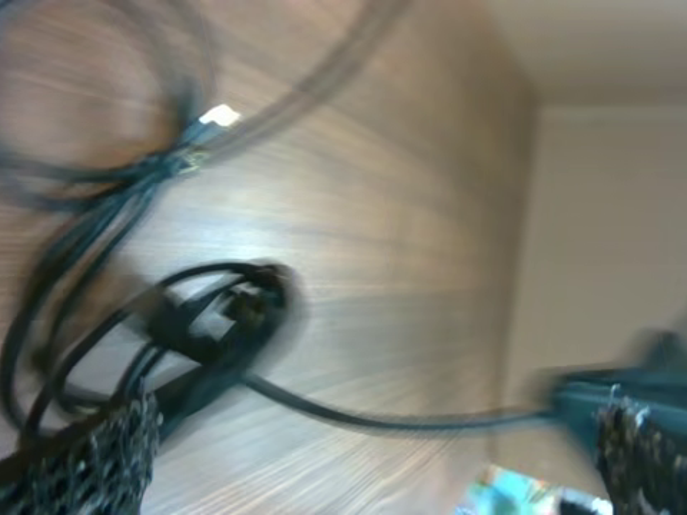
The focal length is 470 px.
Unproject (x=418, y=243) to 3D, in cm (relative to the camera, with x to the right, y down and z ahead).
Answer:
(8.8, -1.6, 53.4)

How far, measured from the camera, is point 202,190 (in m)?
0.279

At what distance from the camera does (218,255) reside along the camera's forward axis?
295 millimetres

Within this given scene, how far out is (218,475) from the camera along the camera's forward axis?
31.7 cm

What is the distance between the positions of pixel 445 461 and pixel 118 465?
0.715m

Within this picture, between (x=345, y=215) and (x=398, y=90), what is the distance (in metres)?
0.145

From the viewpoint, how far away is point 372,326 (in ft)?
1.531

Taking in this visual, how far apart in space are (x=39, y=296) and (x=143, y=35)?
135 mm

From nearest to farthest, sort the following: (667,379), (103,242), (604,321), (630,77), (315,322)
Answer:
(667,379) < (103,242) < (315,322) < (630,77) < (604,321)

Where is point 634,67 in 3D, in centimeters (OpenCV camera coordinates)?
(48.0, -31.3, 72.1)

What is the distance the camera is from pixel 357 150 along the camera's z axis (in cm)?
40.6

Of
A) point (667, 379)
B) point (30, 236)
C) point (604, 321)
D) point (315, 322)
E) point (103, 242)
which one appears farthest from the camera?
point (604, 321)

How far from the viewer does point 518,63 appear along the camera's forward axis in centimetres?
75.2

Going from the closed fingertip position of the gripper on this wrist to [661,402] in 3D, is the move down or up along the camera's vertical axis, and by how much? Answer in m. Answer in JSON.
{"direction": "down", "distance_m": 0.021}

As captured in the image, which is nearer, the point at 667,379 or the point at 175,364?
the point at 667,379

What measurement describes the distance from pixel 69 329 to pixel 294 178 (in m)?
0.174

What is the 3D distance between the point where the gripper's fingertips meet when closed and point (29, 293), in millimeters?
186

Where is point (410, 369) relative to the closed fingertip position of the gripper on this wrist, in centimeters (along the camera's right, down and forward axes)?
(7.4, 10.2, 46.3)

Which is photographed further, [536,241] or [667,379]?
[536,241]

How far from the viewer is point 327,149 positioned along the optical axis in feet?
1.219

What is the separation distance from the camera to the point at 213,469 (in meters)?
0.314

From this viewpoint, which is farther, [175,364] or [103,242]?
[175,364]

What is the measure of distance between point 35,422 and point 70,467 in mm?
179

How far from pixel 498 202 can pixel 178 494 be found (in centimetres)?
65.1

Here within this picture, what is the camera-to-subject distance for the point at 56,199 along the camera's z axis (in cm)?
21.6

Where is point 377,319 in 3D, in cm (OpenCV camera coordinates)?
(3.5, 6.4, 47.4)

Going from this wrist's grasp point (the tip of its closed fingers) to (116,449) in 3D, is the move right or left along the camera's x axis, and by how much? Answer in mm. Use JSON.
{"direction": "left", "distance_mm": 48}
